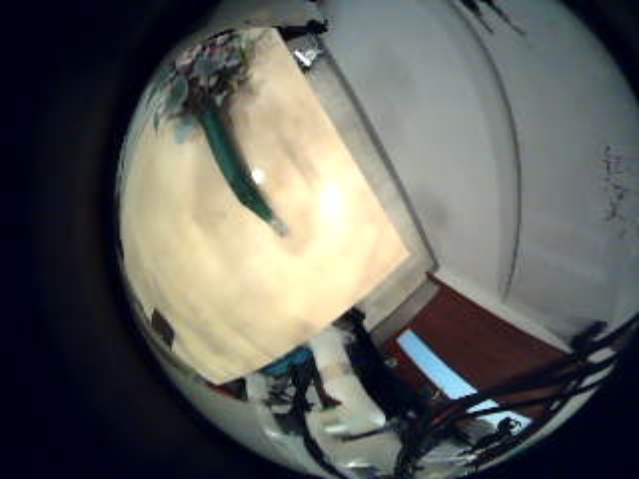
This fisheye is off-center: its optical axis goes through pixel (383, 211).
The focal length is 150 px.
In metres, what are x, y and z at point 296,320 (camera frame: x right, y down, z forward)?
(-0.208, 0.260, 0.272)

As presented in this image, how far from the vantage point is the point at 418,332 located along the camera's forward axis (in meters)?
1.097

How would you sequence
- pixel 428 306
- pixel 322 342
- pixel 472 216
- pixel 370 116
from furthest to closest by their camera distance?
1. pixel 428 306
2. pixel 370 116
3. pixel 472 216
4. pixel 322 342

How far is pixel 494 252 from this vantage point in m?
0.724

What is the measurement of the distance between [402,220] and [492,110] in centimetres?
97.6

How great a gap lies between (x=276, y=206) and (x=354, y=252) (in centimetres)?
18.2

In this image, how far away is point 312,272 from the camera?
27.8 cm

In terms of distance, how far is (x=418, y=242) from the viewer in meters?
1.352

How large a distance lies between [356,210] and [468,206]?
0.626 meters

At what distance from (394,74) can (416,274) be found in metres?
1.567

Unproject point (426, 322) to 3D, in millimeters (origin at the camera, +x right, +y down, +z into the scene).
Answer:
(389, 1019, 1142)

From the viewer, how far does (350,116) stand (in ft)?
2.889

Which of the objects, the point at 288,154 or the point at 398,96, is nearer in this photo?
the point at 288,154

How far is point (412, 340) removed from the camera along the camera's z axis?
42.17 inches

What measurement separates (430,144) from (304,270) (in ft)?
2.244

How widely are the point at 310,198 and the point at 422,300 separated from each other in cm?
151.3

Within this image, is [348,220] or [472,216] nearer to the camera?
[348,220]

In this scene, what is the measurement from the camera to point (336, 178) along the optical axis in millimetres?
271

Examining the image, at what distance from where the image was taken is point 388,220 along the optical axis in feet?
1.143

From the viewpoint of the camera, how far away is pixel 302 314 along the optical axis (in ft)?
0.914

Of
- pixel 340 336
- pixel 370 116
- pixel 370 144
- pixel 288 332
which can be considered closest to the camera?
pixel 288 332

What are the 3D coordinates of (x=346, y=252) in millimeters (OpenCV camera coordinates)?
(-80, 89, 309)
